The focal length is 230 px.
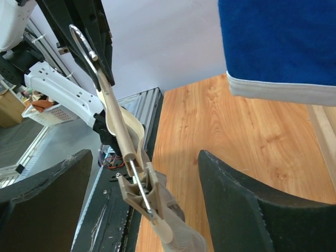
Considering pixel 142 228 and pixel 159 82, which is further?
pixel 159 82

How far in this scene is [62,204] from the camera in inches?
3.90

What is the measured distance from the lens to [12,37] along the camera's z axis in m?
0.44

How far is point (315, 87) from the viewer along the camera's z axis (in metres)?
0.13

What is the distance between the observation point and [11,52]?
1.589ft

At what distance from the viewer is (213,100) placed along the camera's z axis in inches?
25.83

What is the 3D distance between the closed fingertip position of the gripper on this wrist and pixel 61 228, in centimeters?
6.6

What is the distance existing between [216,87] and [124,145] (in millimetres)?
568

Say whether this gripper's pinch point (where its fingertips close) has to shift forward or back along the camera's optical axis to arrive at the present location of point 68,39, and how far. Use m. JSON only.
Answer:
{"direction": "forward", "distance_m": 0.115}

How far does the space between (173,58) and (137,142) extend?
1.954 feet

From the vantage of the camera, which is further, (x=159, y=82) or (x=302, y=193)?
(x=159, y=82)

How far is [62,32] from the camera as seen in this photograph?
26.0 cm

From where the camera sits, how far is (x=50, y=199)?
3.44 inches

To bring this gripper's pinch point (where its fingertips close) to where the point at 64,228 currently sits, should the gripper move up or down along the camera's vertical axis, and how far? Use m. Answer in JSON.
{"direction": "down", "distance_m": 0.028}

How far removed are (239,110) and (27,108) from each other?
84.1 cm

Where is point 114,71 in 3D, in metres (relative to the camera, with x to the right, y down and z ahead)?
(-0.199, -0.200, 0.818)

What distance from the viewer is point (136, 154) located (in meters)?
0.18

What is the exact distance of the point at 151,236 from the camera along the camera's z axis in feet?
1.38

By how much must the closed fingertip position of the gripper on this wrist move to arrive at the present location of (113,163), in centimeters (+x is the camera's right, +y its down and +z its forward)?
(-13.2, 8.4, 45.5)

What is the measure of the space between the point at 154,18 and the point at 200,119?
1.115ft

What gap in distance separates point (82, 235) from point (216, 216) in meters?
0.47

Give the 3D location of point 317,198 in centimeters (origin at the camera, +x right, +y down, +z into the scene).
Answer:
(23.2, 11.3, 36.3)

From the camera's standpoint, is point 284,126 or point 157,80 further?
point 157,80

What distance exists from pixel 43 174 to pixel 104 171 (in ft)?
1.74

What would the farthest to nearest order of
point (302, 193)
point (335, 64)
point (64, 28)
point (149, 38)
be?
point (149, 38) → point (302, 193) → point (64, 28) → point (335, 64)

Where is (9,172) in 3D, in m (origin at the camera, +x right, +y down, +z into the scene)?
(-0.582, 0.171, 0.788)

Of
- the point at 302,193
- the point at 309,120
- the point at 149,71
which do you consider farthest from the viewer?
the point at 149,71
